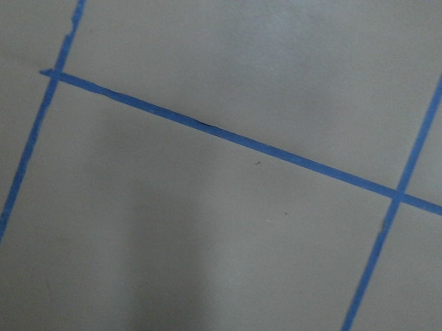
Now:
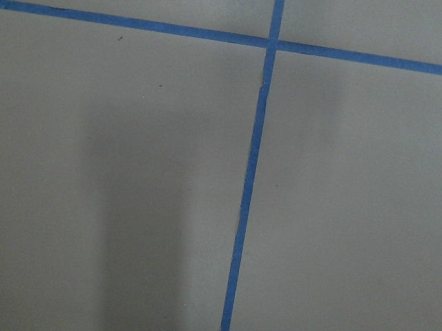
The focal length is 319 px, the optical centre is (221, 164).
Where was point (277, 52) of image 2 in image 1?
[402, 204]
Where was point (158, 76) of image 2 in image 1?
[285, 204]
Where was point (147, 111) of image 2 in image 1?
[268, 234]
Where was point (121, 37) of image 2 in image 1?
[259, 162]
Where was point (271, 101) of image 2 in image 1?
[385, 247]
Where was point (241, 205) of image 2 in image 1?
out of view
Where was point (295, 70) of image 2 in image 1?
[413, 223]
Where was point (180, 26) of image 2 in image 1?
[316, 163]
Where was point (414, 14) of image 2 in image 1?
out of view
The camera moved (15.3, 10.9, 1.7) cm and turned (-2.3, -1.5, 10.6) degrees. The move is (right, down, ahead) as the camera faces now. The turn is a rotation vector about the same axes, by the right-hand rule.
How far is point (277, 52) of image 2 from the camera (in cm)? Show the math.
Same point in image 1: (402, 204)
Lens distortion: small
Corrected for the turn = (402, 204) rotated by (2.3, 1.5, -10.6) degrees = (416, 157)
Shift in x = 416 - 277 = 139 px
Pixels from centre = 416 - 221 = 195 px
Depth = (focal length * move right - pixels from centre * move ahead) / shift = (319 * 15.3 - 195 * 1.7) / 139 = (4880.7 - 331.5) / 139 = 4549.2 / 139 = 32.7 cm
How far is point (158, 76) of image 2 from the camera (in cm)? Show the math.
Same point in image 1: (285, 204)
Lens distortion: small
Corrected for the turn = (285, 204) rotated by (2.3, 1.5, -10.6) degrees = (299, 178)
Shift in x = 299 - 158 = 141 px
Pixels from centre = 299 - 221 = 78 px
Depth = (focal length * move right - pixels from centre * move ahead) / shift = (319 * 15.3 - 78 * 1.7) / 141 = (4880.7 - 132.6) / 141 = 4748.1 / 141 = 33.7 cm
